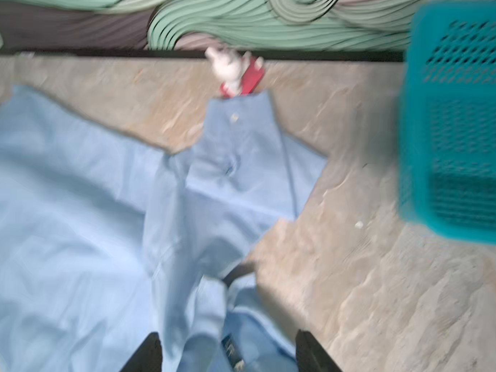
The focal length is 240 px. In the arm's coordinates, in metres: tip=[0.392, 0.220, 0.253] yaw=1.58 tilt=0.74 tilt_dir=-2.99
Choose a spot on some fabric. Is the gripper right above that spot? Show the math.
Fabric: at (77, 238)
Where the gripper would land: (248, 296)
Offset right in the picture ≈ -0.269 m
Offset up in the picture ≈ 0.080 m
Picture right, in the arm's axes = (cos(yaw), sin(yaw)) = (cos(1.58), sin(1.58)) = (-0.009, 1.000)
Picture up, in the arm's axes = (-sin(yaw), cos(yaw)) = (-1.000, -0.009)
Move = offset right × picture right + offset up × picture up = -0.269 × (-0.009, 1.000) + 0.080 × (-1.000, -0.009) = (-0.078, -0.270) m
Goal = tip + move = (0.392, 0.220) + (-0.078, -0.270) = (0.314, -0.050) m
Length of the move = √((-0.078)² + (-0.270)²) = 0.281 m
Lined up (within 0.02 m)? 0.281 ≥ 0.02, so no
